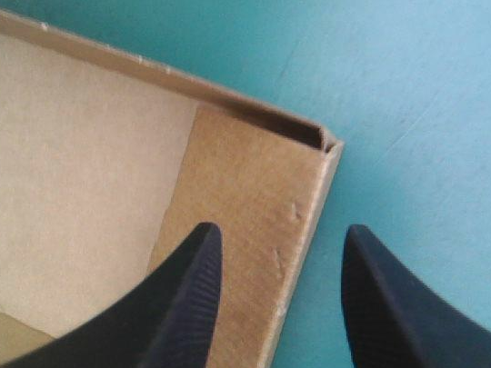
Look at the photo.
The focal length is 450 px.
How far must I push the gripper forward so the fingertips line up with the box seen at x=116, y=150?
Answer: Around 16.8 cm forward.
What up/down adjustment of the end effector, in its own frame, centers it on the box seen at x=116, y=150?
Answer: Move 3.8 cm down.
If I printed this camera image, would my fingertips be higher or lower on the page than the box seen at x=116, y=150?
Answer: In the camera image, the fingertips appear lower than the box seen at x=116, y=150.
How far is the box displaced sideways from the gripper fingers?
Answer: From here, 10.6 cm to the left.
